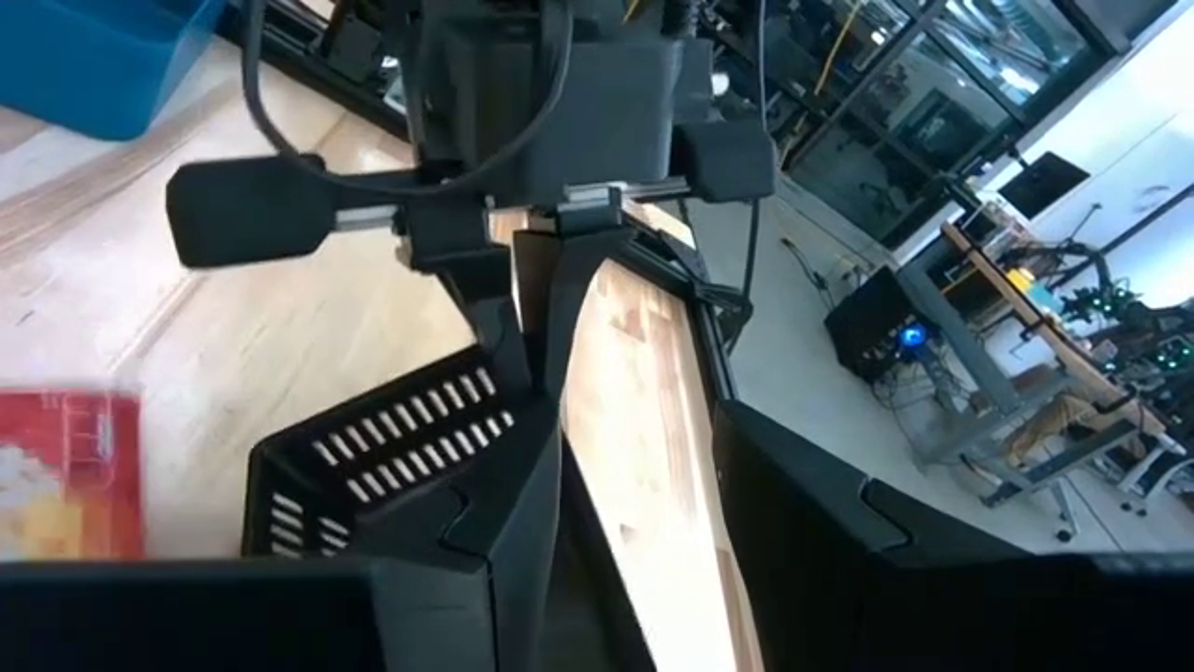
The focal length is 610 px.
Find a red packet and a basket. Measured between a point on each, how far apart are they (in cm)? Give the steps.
Red packet: at (68, 428), depth ≈ 20.6 cm
Basket: at (338, 467), depth ≈ 22.3 cm
Gap in the image plane ≈ 8.8 cm
Depth gap = 22.3 - 20.6 = 1.7 cm
Straight-line distance = √(gap in the image plane² + depth gap²) = √(8.8² + 1.7²) = 9.0 cm
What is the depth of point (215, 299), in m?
0.297
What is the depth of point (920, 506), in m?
0.068
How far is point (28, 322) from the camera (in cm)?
23.9
